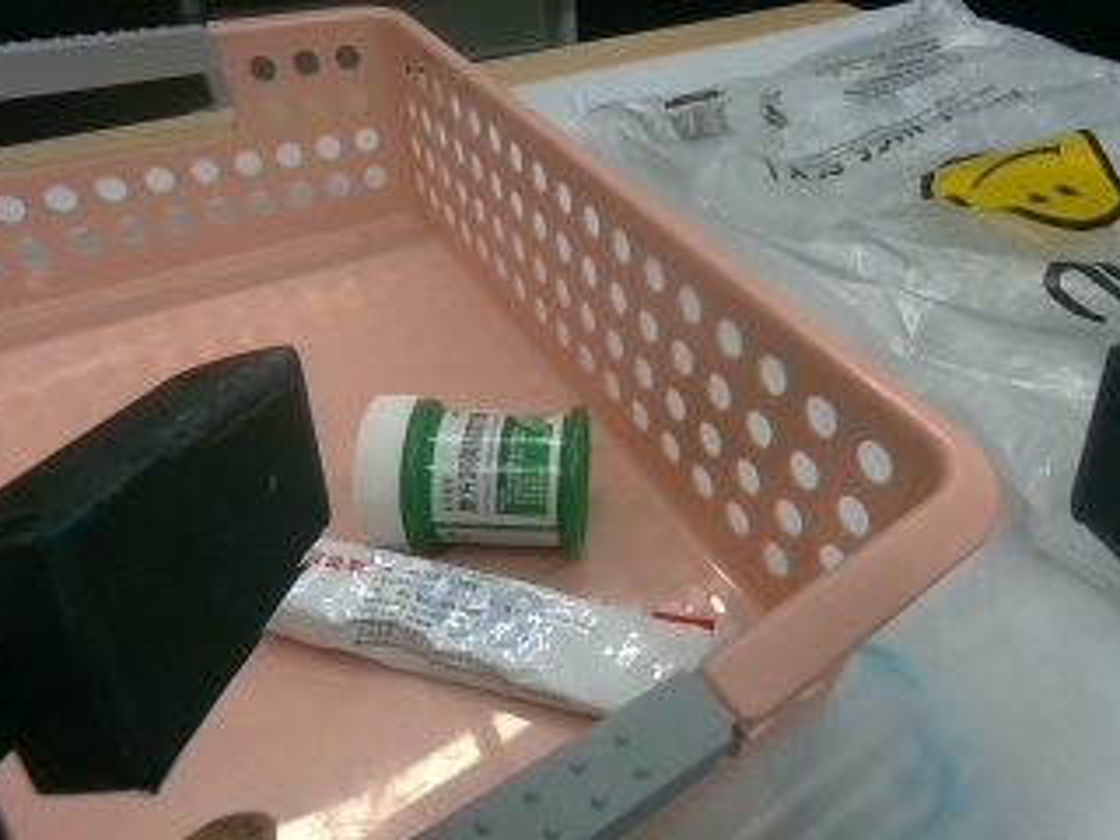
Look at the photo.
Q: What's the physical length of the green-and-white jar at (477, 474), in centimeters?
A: 5.4 cm
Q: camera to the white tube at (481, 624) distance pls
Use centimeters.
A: 17.7 cm
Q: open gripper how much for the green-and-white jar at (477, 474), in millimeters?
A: 33 mm
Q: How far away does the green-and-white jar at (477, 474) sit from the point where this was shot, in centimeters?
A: 18.2 cm
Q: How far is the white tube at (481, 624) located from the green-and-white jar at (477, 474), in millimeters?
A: 35 mm
